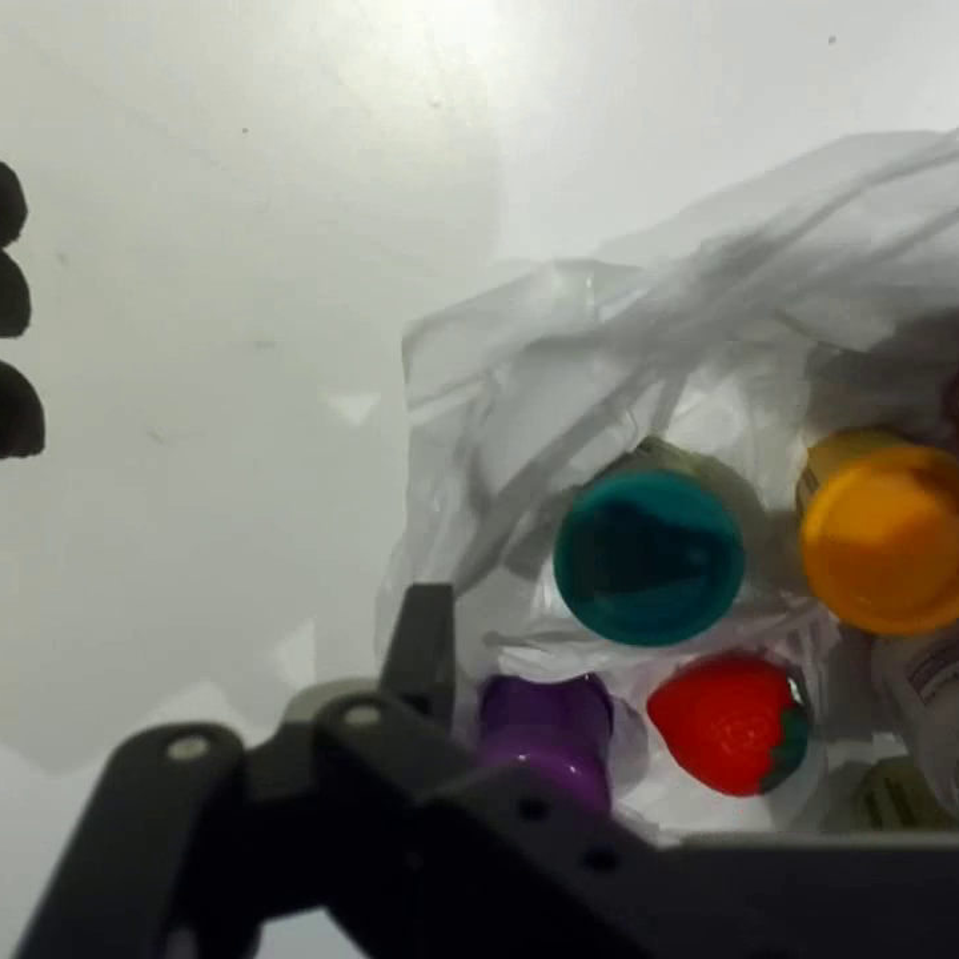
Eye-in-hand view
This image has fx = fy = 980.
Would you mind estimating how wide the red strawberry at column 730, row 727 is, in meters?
about 0.045 meters
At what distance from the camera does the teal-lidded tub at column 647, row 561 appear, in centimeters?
about 26.1 centimeters
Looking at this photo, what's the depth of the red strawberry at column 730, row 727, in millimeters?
about 289 millimeters
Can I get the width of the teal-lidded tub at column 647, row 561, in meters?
about 0.051 meters
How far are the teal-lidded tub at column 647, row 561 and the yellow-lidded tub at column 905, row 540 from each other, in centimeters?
about 6.6 centimeters
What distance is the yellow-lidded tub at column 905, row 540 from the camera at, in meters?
about 0.251 meters
